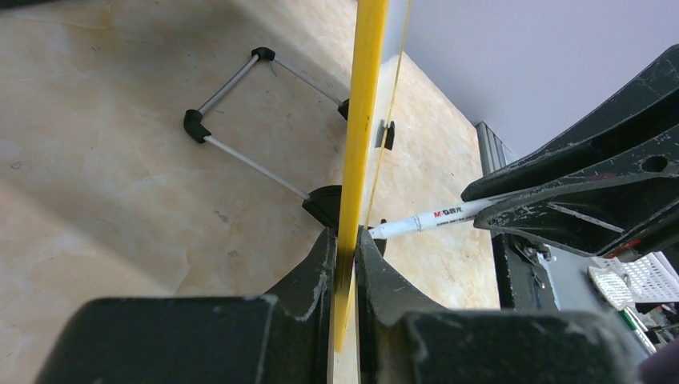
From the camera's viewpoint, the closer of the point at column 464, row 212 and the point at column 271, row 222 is the point at column 464, row 212.
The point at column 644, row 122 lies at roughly 16.8 cm from the camera.
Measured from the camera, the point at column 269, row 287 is 21.1 cm away.
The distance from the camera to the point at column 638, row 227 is 17.6 cm.
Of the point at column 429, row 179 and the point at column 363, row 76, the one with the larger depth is the point at column 429, row 179.
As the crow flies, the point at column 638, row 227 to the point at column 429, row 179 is 28.5 cm.
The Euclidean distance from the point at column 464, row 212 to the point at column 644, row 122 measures 9.6 cm.
